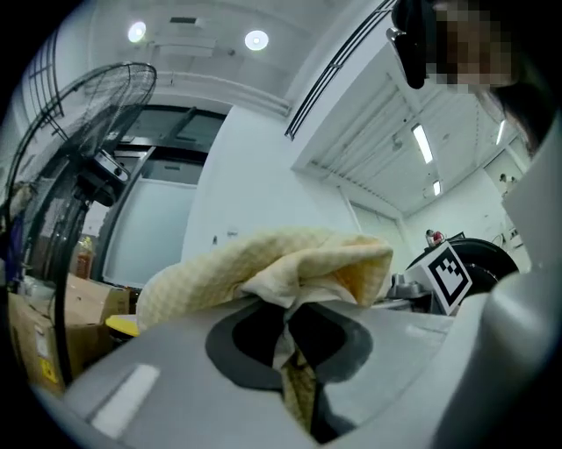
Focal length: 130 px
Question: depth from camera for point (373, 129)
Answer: about 1.60 m

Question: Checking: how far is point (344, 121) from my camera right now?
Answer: about 1.53 m

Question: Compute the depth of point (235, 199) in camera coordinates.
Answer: about 1.23 m

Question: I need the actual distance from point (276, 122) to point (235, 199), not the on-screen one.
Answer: about 2.78 m

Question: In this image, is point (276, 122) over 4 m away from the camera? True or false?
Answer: false

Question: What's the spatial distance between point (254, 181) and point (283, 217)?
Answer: about 0.53 m

